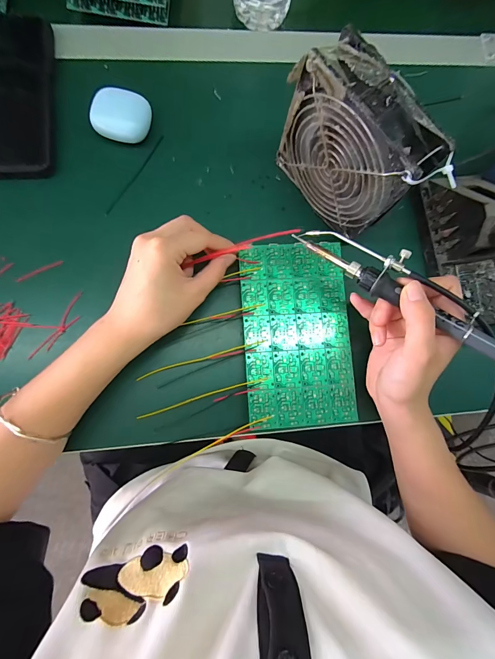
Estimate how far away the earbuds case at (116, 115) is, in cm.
31.1
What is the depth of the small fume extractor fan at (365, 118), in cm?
27.5
